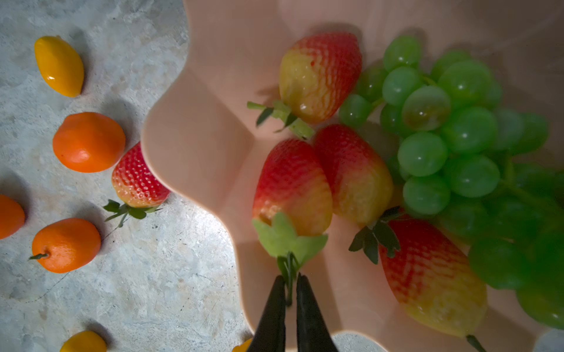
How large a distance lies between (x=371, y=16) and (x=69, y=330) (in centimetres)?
37.6

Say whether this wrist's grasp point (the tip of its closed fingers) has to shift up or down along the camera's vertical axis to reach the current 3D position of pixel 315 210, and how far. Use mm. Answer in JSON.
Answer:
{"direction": "up", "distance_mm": 35}

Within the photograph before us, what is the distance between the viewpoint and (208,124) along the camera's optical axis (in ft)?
0.346

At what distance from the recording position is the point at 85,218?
7.25 inches

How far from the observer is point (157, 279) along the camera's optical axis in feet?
0.596

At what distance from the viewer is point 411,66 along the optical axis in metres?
0.099

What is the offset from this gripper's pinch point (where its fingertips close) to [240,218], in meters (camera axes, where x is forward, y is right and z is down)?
(0.015, -0.026, -0.027)

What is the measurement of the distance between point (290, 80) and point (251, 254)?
87mm

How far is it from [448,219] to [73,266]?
0.272 m

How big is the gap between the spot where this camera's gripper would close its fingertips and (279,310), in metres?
0.029

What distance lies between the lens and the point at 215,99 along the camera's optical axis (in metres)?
0.106

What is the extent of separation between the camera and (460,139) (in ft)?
0.272

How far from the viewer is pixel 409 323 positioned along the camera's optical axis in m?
0.100

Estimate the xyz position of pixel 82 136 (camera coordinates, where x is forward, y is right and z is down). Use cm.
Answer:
(14.2, -14.7, -2.5)

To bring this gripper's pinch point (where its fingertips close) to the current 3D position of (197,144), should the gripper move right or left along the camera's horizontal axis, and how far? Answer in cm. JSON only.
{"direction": "left", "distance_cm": 4.7}

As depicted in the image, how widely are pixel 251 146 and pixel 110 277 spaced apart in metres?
0.196

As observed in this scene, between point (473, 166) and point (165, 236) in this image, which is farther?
point (165, 236)

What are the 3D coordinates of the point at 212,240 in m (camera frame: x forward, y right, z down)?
(0.169, -0.064, 0.053)

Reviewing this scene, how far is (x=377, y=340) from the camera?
9.6cm

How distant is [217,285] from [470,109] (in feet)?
0.662

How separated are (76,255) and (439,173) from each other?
264 mm

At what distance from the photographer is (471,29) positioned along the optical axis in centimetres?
11.2

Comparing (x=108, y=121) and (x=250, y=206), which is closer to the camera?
(x=250, y=206)

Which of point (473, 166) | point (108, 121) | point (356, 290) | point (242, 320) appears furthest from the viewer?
point (242, 320)

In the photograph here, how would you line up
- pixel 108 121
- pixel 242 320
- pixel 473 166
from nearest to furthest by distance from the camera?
pixel 473 166 → pixel 108 121 → pixel 242 320

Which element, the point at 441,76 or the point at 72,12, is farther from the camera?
the point at 72,12

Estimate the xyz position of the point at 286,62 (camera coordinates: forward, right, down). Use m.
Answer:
(0.102, 0.000, -0.054)
